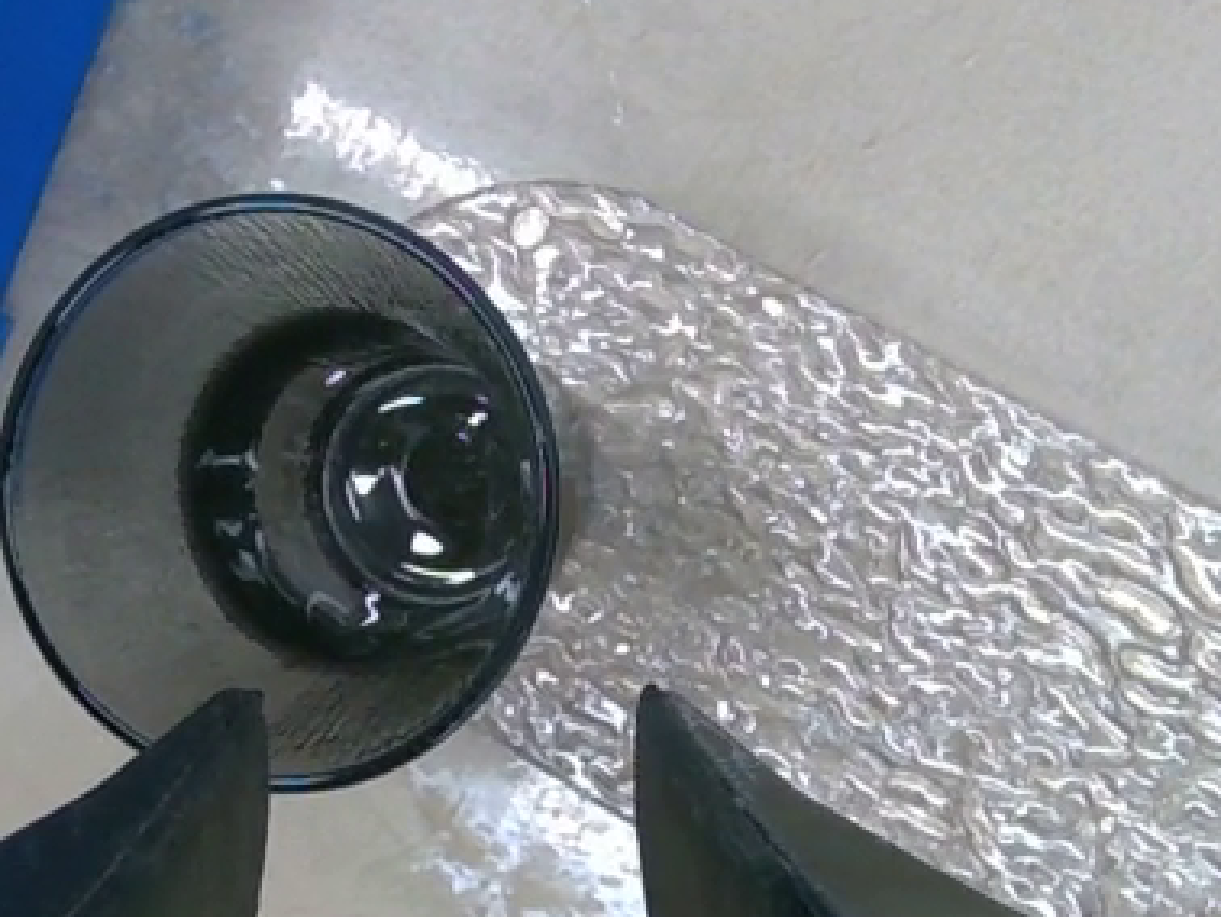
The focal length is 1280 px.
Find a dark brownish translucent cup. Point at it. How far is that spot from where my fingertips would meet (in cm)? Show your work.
Where the fingertips would meet: pixel (446, 718), depth ~ 14.9 cm
Dark brownish translucent cup: pixel (272, 498), depth ~ 24.1 cm
Ahead = object depth - fingertip depth = 24.1 - 14.9 = 9.2 cm
Right of the fingertips ~ -3.4 cm
Down from the fingertips ~ -3.1 cm
Total distance = sqrt(ahead**2 + right**2 + down**2) = sqrt(9.2**2 + (-3.4)**2 + (-3.1)**2) = 10.3 cm
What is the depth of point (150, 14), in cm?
29.2
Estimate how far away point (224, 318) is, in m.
0.20
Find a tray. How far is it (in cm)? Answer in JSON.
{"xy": [951, 579], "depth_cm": 26.1}
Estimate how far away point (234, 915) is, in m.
0.13
